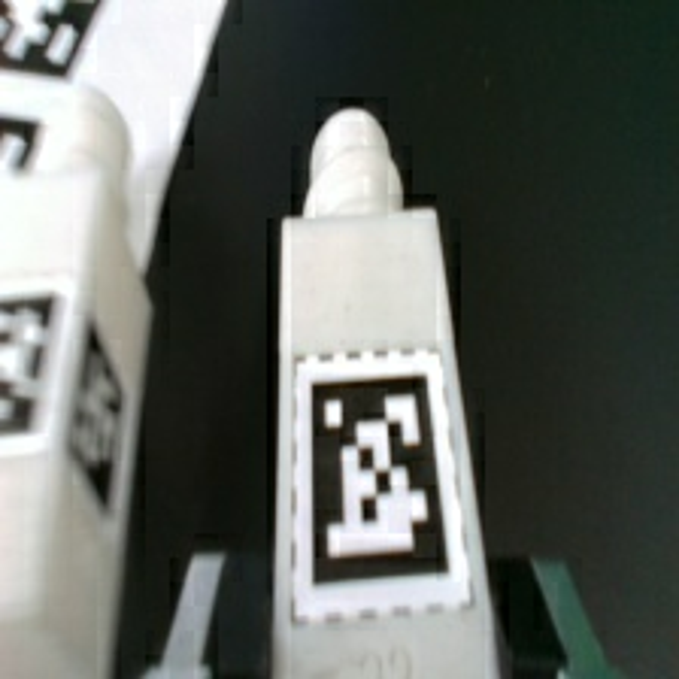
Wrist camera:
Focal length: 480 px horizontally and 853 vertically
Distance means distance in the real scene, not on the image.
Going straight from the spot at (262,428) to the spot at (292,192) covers 50 mm.
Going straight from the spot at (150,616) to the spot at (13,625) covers 34 mm.
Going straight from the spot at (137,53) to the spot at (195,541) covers 117 mm.
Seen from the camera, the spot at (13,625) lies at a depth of 76 mm.
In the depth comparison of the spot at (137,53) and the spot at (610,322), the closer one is the spot at (610,322).
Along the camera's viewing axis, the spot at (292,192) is 153 mm out.
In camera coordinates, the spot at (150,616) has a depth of 107 mm.
